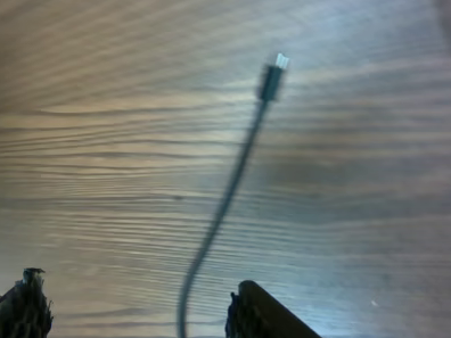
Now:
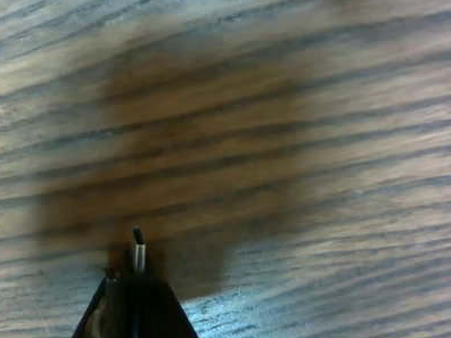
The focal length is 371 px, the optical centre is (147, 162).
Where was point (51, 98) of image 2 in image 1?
[325, 90]
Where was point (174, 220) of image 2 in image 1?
[366, 152]
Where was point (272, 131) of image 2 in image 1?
[425, 121]
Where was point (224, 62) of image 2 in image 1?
[410, 87]
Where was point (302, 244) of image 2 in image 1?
[428, 176]
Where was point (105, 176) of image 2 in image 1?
[339, 127]
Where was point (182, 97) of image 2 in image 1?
[386, 99]
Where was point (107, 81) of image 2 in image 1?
[353, 87]
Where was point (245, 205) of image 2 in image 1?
[403, 152]
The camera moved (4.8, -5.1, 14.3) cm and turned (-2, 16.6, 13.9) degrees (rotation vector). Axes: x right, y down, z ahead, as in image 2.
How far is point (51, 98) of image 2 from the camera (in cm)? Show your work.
Same point in image 1: (325, 90)
Lens distortion: small
Without the rotation = (325, 90) rotated by (2, -16.6, -13.9) degrees = (186, 58)
Disparity in x = 186 - 51 = 135 px
Pixels from centre = 186 - 147 = 39 px
Depth = (focal length * move right - pixels from centre * move ahead) / disparity = (371 * 4.8 - 39 * 14.3) / 135 = (1780.8 - 557.7) / 135 = 1223.1 / 135 = 9.1 cm
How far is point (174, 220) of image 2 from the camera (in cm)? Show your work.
Same point in image 1: (366, 152)
Lens distortion: small
Without the rotation = (366, 152) rotated by (2, -16.6, -13.9) degrees = (232, 106)
Disparity in y = 106 - 220 = -114 px
Pixels from centre = 106 - 162 = -56 px
Depth = (focal length * move down - pixels from centre * move ahead) / disparity = (371 * (-5.1) - (-56) * 14.3) / (-114) = (-1892.1 - (-800.8)) / (-114) = -1091.3 / (-114) = 9.6 cm
